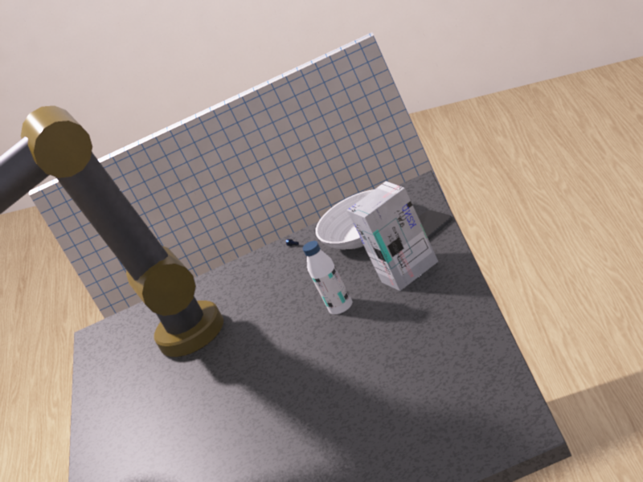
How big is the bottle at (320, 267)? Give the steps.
Actual size ≈ 14.7 cm
Opposite edges: (308, 243), (343, 311)
Size in pixels = √((343 − 308)² + (311 − 243)²) = 76 px
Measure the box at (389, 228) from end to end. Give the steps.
Actual size ≈ 17.9 cm
Opposite edges: (372, 191), (414, 279)
Size in pixels = √((414 − 372)² + (279 − 191)²) = 98 px
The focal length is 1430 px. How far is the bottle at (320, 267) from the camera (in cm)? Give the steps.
Distance = focal length × actual size ÷ size in pixels = 1430 × 14.7 ÷ 76 = 276.6 cm
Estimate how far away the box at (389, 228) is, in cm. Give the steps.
Distance = focal length × actual size ÷ size in pixels = 1430 × 17.9 ÷ 98 = 261.2 cm
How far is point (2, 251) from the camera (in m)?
5.887
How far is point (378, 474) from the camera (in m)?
2.197
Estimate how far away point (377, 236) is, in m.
2.550
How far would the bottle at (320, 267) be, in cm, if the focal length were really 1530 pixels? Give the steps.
Distance = focal length × actual size ÷ size in pixels = 1530 × 14.7 ÷ 76 = 295.9 cm
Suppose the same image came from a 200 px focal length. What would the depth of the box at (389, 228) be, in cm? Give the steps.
Distance = focal length × actual size ÷ size in pixels = 200 × 17.9 ÷ 98 = 36.5 cm
